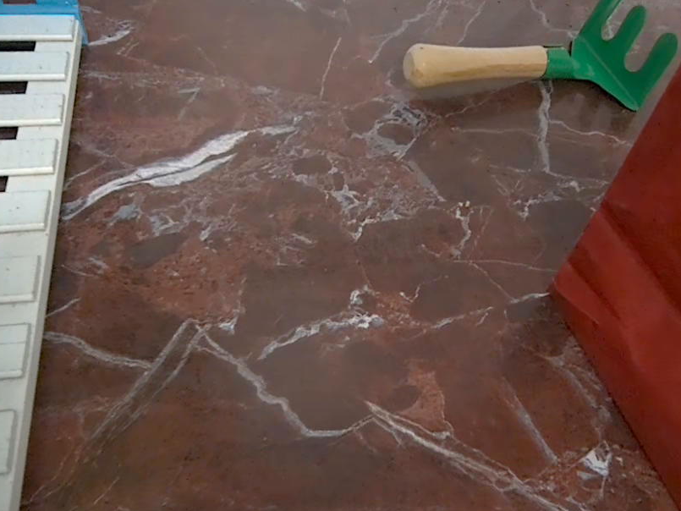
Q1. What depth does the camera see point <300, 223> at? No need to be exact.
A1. Point <300, 223> is at a depth of 27 centimetres.

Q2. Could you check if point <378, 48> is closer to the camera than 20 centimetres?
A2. no

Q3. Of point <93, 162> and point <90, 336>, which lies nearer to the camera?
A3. Depth-wise, of point <93, 162> and point <90, 336>, the nearer is point <90, 336>.

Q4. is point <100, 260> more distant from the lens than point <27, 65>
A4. no

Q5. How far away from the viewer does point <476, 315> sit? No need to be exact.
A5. Looking through the camera, point <476, 315> is about 25 centimetres away.

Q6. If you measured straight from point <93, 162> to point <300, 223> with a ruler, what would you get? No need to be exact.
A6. distance from point <93, 162> to point <300, 223> is roughly 11 centimetres

